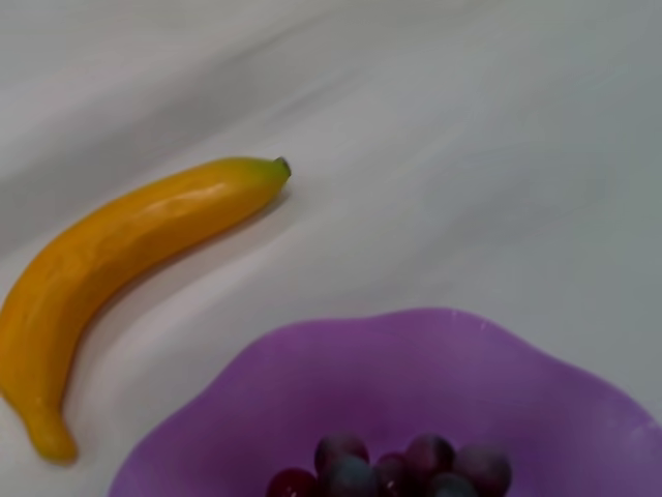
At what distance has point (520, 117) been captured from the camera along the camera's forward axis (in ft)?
1.371

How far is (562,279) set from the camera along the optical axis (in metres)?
0.342

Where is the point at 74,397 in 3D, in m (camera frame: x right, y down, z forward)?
(-0.128, 0.072, 0.308)

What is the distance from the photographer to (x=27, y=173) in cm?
39.9

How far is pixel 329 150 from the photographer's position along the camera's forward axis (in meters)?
0.408

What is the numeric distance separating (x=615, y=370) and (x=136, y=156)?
0.998 feet

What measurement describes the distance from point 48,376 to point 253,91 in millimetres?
236

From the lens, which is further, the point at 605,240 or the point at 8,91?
the point at 8,91

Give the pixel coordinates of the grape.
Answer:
(400, 472)

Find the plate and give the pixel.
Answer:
[414, 351]

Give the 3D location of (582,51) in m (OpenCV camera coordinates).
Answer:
(0.174, -0.142, 0.451)

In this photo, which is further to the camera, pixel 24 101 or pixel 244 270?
pixel 24 101

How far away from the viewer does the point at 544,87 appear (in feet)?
1.423

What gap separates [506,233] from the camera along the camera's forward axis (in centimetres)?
36.2

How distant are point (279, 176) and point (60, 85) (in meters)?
0.206

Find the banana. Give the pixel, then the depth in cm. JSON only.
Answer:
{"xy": [134, 242], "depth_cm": 31.8}

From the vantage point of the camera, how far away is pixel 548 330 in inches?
12.53

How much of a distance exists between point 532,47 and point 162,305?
0.318 meters

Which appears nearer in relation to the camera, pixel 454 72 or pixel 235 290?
pixel 235 290

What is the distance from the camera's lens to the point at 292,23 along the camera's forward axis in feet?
1.587
